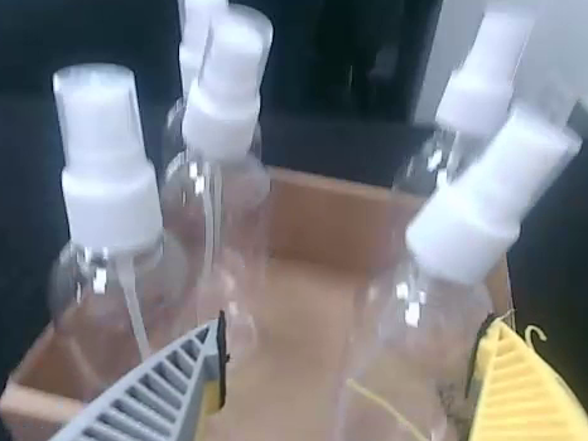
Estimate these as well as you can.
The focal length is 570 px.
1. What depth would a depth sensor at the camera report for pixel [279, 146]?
39.7 cm
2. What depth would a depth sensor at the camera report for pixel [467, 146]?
20.7 cm
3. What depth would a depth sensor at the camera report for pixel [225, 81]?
16.5 cm
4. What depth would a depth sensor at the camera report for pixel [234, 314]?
25.4 cm
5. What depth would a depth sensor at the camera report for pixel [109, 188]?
14.1 cm
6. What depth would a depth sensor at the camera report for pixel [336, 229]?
27.7 cm
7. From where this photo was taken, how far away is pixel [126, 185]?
14.3 cm
